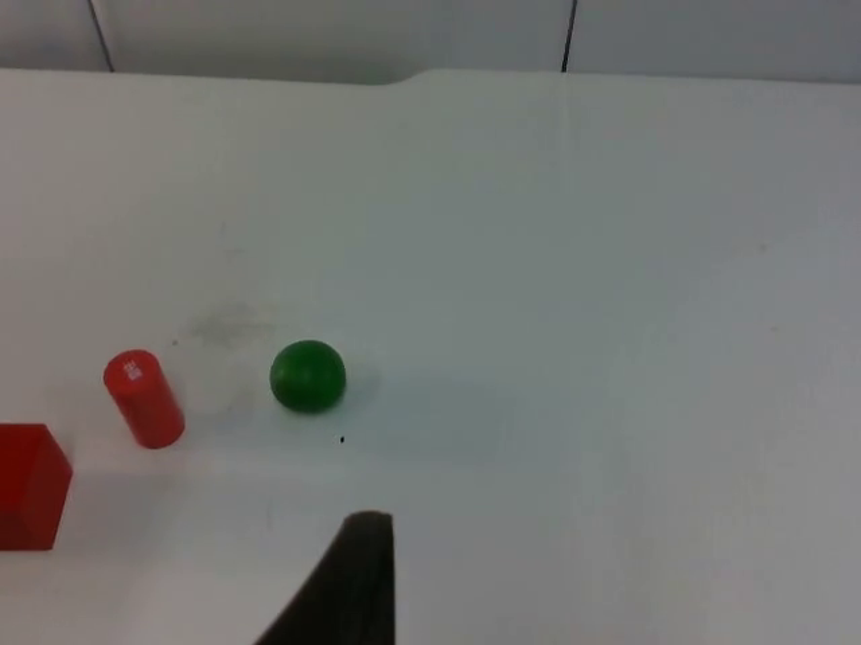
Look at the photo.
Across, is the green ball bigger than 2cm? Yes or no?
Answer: Yes
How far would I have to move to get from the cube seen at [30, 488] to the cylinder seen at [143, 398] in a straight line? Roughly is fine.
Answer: Approx. 7cm
